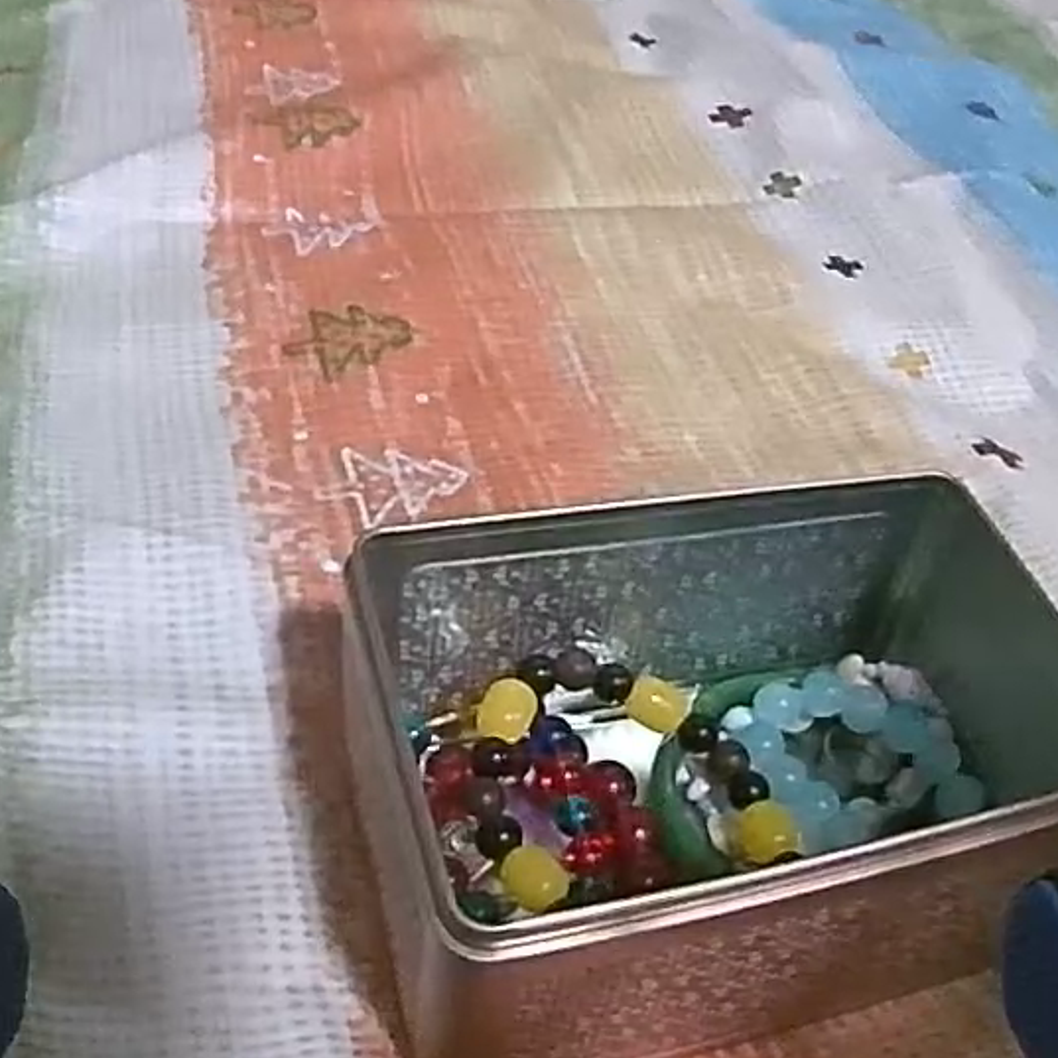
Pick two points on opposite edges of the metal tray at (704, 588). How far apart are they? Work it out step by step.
Actual size ≈ 11.0 cm
Edges: (703, 497), (798, 1022)
Apparent size = √((798 − 703)² + (1022 − 497)²) = 534 px
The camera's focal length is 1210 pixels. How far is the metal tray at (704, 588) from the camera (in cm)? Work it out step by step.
Distance = focal length × actual size / apparent size = 1210 × 11.0 / 534 = 24.9 cm
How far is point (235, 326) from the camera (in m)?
0.38
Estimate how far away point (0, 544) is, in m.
0.30
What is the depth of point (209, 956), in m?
0.23
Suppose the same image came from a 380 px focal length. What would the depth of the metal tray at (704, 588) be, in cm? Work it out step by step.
Distance = focal length × actual size / apparent size = 380 × 11.0 / 534 = 7.8 cm
